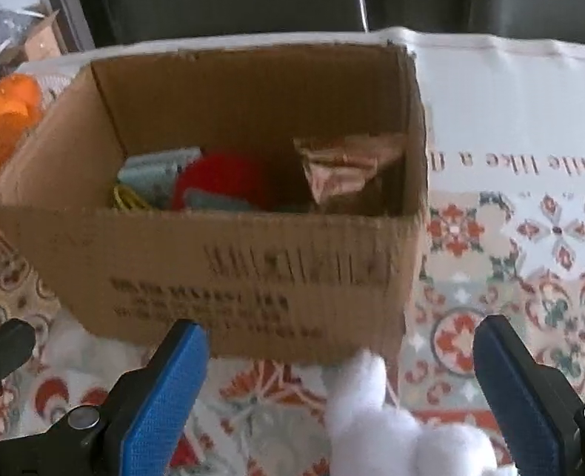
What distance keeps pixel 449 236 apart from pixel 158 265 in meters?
0.232

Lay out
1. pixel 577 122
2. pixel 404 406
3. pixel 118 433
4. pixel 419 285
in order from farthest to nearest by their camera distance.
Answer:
pixel 577 122 > pixel 419 285 > pixel 404 406 > pixel 118 433

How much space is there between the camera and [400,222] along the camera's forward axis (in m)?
0.171

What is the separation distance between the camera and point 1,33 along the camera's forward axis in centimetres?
132.6

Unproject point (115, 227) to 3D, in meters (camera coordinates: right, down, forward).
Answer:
(-0.082, -0.004, 0.200)

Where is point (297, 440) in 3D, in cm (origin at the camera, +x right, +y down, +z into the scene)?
(0.1, 12.8, 27.0)

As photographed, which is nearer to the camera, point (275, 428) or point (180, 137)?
point (275, 428)

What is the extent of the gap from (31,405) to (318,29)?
0.557 m

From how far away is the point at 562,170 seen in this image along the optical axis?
376 mm

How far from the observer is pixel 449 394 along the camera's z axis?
0.273 meters

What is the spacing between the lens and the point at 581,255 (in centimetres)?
31.8

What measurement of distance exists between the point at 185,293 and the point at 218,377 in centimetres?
9.3

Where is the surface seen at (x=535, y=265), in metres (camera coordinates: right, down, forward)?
(0.188, 0.024, 0.320)

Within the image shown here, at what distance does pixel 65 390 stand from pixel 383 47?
0.331 meters

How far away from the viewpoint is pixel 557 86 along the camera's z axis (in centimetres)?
45.7

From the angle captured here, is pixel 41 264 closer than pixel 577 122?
Yes

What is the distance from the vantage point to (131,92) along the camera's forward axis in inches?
12.29

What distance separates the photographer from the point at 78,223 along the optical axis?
0.667ft

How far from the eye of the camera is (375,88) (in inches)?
11.06

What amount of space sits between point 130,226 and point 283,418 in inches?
6.31

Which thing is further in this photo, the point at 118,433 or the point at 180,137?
the point at 180,137

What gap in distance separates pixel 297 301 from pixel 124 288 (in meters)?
0.100

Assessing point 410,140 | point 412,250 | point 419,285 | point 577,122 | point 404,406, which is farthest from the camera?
point 577,122
